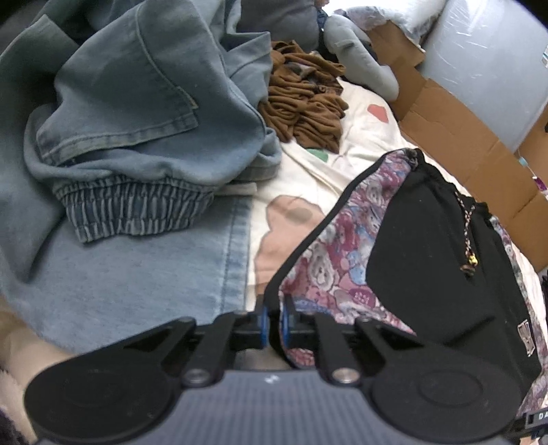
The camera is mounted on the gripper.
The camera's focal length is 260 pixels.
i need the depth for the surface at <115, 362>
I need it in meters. I'd say 0.058 m.
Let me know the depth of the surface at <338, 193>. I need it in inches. About 12.4 in.
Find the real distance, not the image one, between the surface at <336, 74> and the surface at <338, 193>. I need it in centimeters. My estimate is 27.2 cm.
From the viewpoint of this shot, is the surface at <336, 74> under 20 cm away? no
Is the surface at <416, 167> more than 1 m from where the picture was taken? no
